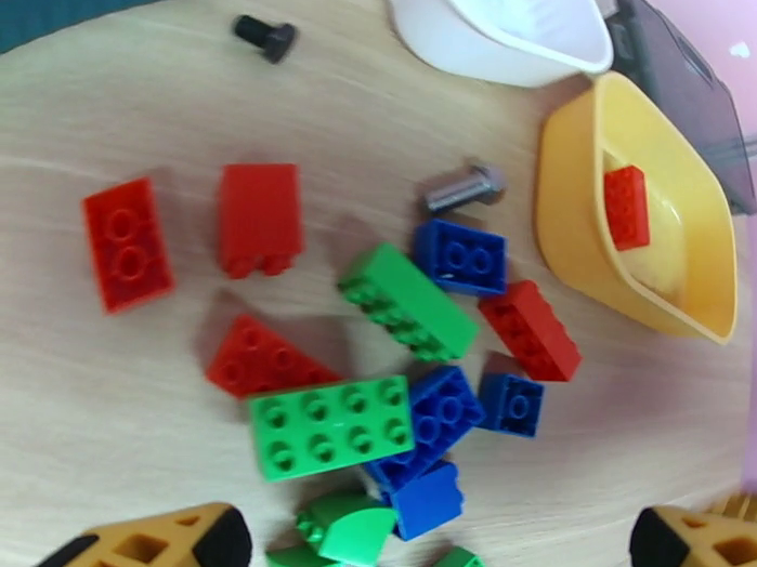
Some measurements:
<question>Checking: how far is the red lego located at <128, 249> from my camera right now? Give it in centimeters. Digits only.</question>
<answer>14.3</answer>
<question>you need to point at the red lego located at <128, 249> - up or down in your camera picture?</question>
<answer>up</answer>
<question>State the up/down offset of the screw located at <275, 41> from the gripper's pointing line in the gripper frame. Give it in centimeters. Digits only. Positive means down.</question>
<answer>-12.0</answer>
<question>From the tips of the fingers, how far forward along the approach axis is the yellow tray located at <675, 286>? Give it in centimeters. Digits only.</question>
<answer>31.2</answer>
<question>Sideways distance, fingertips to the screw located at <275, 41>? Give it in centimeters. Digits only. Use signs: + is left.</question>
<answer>+8.1</answer>
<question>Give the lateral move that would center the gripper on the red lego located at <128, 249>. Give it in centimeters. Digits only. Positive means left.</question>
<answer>+12.1</answer>
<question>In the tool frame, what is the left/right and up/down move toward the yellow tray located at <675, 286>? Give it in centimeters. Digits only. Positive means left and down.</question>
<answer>-23.5, +7.6</answer>
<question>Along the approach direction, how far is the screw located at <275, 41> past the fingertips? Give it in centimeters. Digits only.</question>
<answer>16.6</answer>
